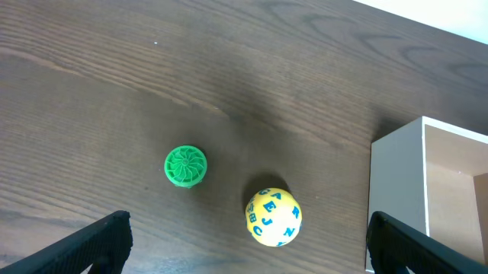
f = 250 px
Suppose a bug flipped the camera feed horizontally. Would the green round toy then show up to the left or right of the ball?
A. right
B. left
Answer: A
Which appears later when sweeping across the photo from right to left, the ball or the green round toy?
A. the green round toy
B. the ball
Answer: A
